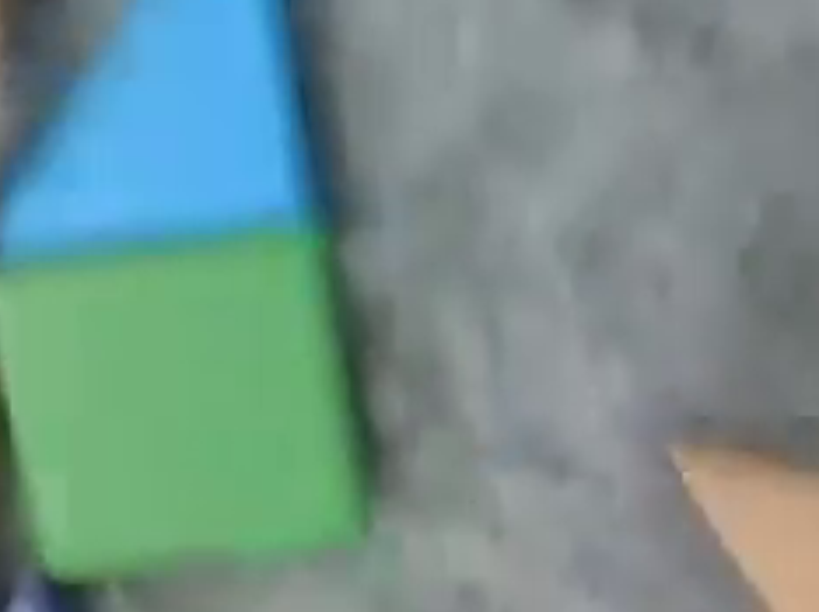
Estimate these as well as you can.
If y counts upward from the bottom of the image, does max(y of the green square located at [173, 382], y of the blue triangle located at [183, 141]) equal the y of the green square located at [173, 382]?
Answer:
No
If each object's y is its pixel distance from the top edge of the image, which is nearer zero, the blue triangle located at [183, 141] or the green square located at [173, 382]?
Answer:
The blue triangle
